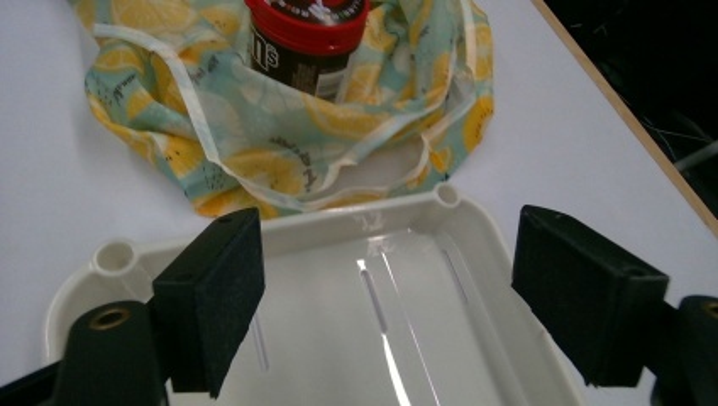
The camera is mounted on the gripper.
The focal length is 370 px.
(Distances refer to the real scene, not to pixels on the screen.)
Please estimate how far the spot at (x=253, y=110) lies from the spot at (x=195, y=63).
My estimate is 1.6 inches.

What is the distance between the camera and the spot at (x=273, y=100)?
I'd say 7.0 inches.

For this image, is the camera closer to the jar at pixel (x=307, y=41) or not, when compared with the spot at (x=209, y=285)?
no

Give the 3D distance separating the spot at (x=209, y=285) and the jar at pixel (x=307, y=41).
I'd say 6.1 inches.

Range to the spot at (x=310, y=117)?
7.2 inches from the camera.

Guess how far the spot at (x=253, y=110) is from the lens.
Its depth is about 7.1 inches.

In this photo, does the spot at (x=195, y=63) lie less than 3.1 inches from the point the shot was taken from?
no

